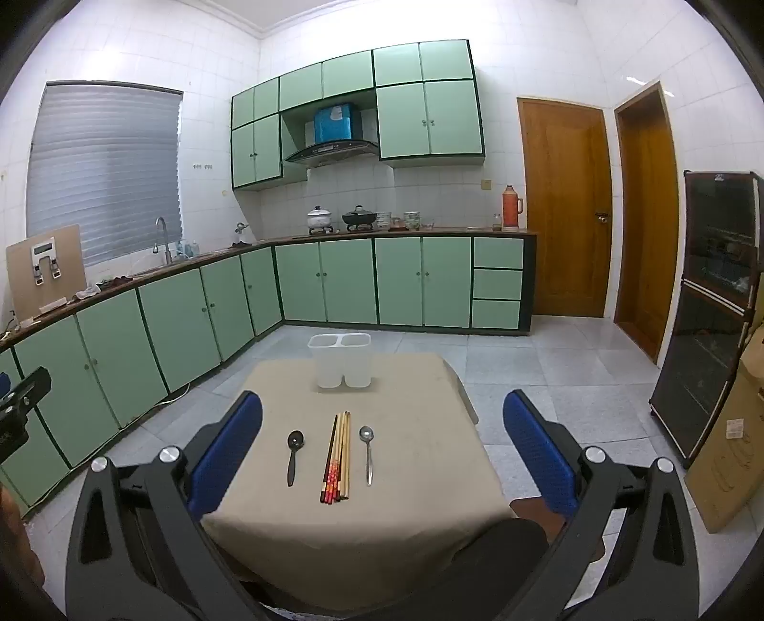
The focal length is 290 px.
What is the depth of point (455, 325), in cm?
220.3
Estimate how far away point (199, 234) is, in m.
2.159
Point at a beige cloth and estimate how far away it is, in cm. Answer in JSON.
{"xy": [364, 551], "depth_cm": 33.5}
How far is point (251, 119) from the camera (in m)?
2.153
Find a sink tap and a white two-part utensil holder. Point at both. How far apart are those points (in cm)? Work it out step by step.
Sink tap: pixel (168, 257), depth ≈ 174.6 cm
White two-part utensil holder: pixel (340, 357), depth ≈ 70.7 cm
Difference in the image plane ≈ 160.6 cm
Depth difference = 174.6 − 70.7 = 103.9 cm
Straight-line distance = √(difference in the image plane² + depth difference²) = √(160.6² + 103.9²) = 191.3 cm
